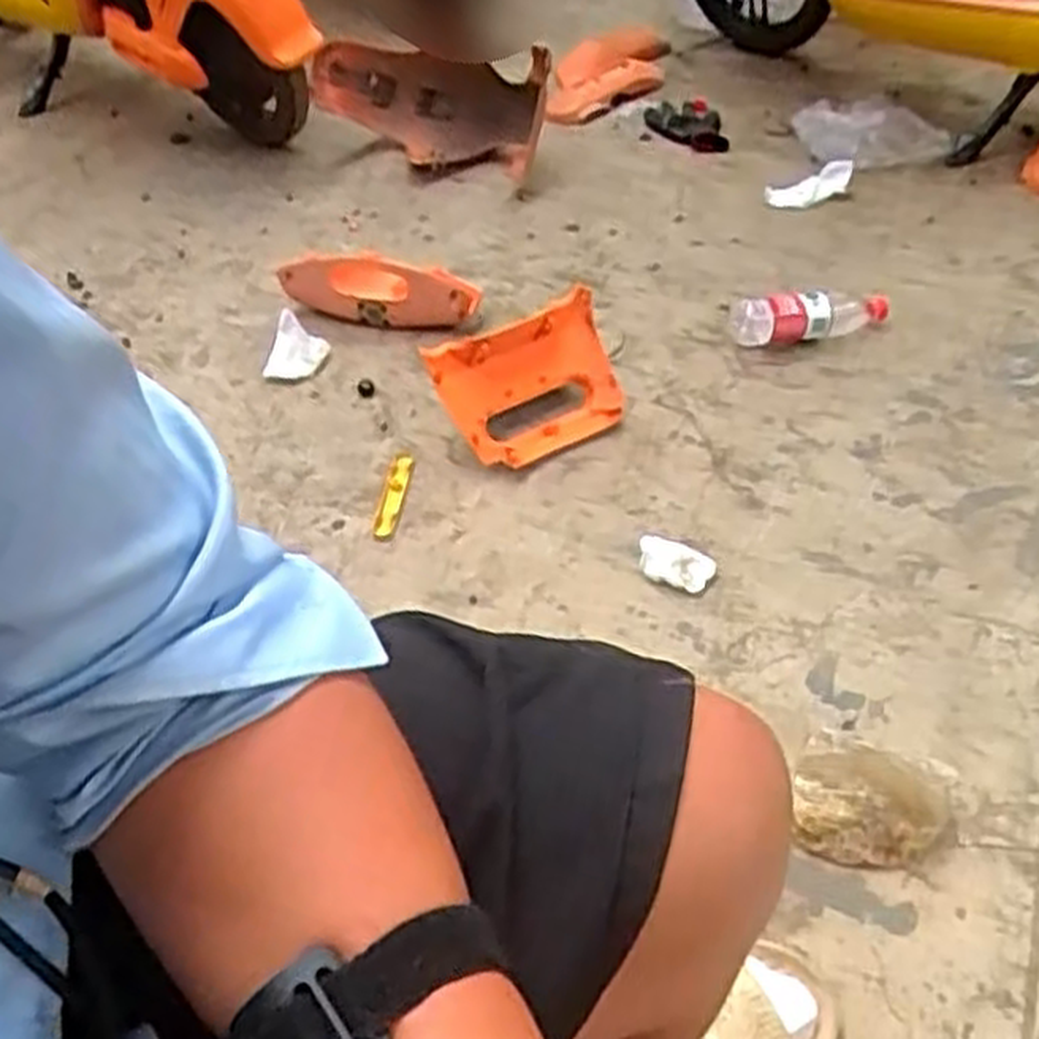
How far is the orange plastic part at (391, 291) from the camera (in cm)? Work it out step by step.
Endpoints: (276, 270), (476, 310)
Real size ≈ 29.8 cm
Size in the image = √((476 - 276)² + (310 - 270)²) = 204 px
Focal length ≈ 1060 px
Distance = focal length · real size / size in the image = 1060 · 29.8 / 204 = 154.8 cm
